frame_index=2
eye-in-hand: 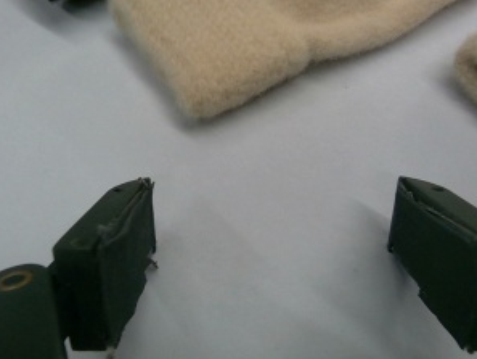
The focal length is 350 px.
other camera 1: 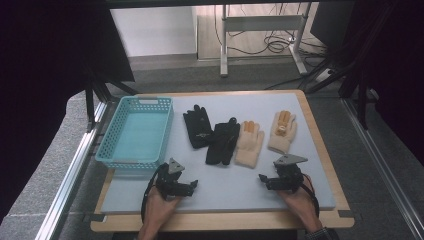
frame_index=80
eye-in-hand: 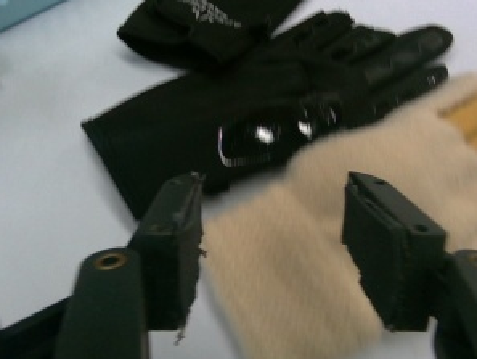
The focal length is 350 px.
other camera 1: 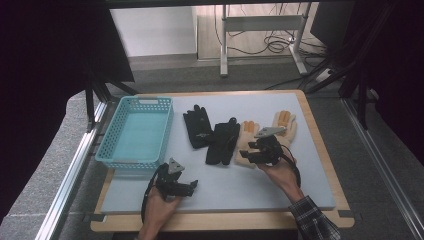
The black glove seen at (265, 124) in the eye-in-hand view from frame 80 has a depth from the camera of 18.4 centimetres.
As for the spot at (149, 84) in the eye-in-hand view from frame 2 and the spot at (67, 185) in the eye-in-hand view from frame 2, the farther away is the spot at (149, 84) in the eye-in-hand view from frame 2.
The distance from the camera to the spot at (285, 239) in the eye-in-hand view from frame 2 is 10.9 centimetres.
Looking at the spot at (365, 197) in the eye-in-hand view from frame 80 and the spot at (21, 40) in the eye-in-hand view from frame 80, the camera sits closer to the spot at (365, 197) in the eye-in-hand view from frame 80.
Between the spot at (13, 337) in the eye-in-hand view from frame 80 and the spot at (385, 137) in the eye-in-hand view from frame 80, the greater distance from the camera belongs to the spot at (385, 137) in the eye-in-hand view from frame 80.
